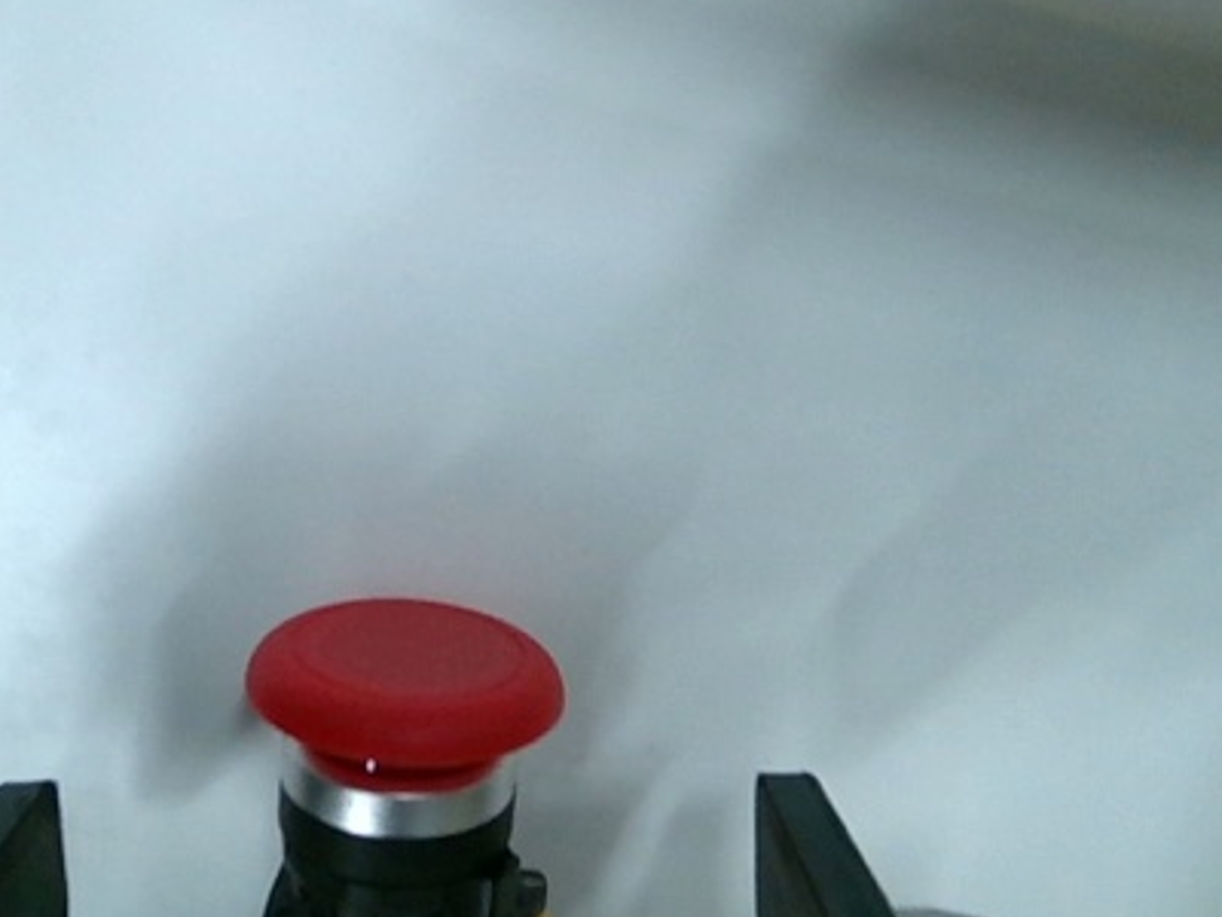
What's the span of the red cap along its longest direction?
4.9cm.
